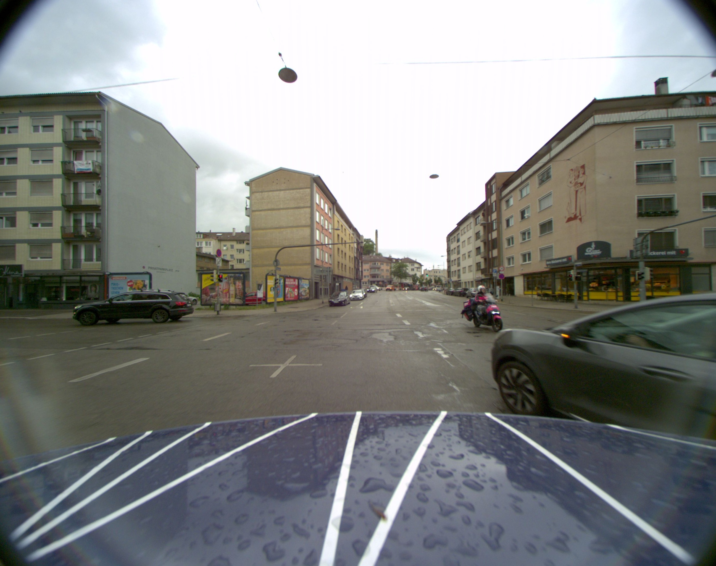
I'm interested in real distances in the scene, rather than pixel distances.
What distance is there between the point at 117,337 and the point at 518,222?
1564 inches

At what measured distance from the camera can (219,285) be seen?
1779 cm

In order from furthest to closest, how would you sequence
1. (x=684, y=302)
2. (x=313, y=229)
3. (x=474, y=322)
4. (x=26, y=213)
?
1. (x=313, y=229)
2. (x=26, y=213)
3. (x=684, y=302)
4. (x=474, y=322)

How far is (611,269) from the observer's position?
19219 millimetres

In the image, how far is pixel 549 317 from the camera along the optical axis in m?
19.8

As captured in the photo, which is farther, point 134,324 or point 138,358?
point 134,324

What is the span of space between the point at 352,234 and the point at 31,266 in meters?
52.1

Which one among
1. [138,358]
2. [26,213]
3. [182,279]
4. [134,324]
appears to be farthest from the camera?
[182,279]

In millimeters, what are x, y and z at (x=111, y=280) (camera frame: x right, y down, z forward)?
(-21112, -449, 21414)

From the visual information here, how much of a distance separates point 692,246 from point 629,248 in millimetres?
4547

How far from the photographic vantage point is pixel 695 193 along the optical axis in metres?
20.1

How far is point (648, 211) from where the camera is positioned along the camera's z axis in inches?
880

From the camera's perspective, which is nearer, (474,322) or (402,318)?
(474,322)

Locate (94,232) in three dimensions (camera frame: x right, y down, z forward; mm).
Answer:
(-22525, -4525, 21397)

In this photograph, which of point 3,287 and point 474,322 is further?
point 3,287

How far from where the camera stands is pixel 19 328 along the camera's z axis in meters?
12.9

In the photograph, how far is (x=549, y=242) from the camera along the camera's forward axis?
2693cm

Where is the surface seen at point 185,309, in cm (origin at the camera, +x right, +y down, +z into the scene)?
(-949, 130, 1370)

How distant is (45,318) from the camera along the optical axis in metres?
17.6

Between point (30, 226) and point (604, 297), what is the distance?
4967cm

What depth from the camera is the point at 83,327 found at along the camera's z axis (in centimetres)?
1223

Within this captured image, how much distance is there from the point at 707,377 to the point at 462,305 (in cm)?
3217

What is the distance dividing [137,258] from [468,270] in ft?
174
